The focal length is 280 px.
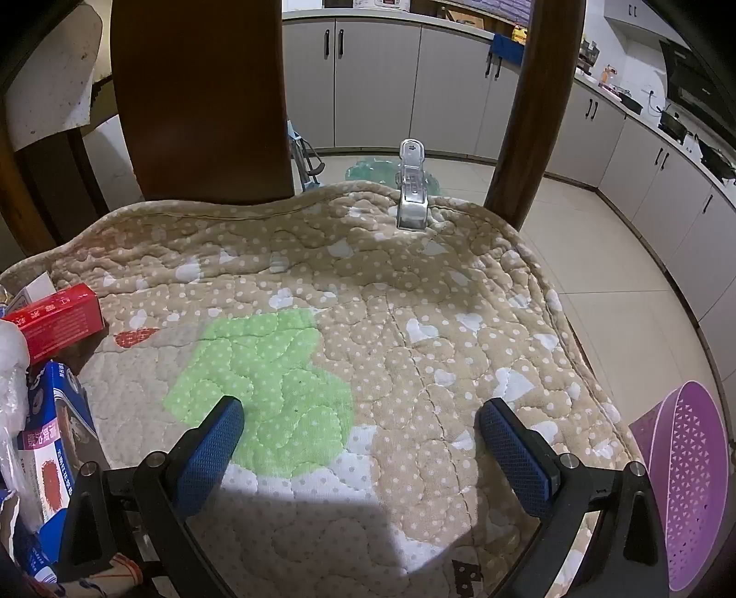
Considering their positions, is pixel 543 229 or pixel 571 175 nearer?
pixel 543 229

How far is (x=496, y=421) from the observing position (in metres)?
0.090

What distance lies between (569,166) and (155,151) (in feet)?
6.669

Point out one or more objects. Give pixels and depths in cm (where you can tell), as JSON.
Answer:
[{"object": "red box", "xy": [58, 320]}, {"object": "metal clip", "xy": [412, 193], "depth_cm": 14.9}, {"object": "purple perforated basket", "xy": [690, 483]}]

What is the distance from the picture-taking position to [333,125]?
1069 millimetres

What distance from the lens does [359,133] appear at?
1118 millimetres

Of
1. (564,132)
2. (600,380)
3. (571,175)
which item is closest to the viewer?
(600,380)

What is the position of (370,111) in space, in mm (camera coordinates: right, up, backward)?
(41, 925, -1026)

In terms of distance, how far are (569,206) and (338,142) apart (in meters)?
1.233

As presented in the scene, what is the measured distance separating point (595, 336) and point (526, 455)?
0.852 meters

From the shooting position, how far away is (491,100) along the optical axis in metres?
0.962

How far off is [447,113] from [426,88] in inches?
6.65

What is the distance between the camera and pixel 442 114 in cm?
104.7

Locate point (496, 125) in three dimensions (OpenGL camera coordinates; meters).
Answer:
(0.686, 0.977, -1.080)

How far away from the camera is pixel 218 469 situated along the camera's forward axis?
0.079m

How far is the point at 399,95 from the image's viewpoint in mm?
967

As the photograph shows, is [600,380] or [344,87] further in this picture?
[344,87]

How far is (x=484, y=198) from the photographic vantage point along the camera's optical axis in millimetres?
1011
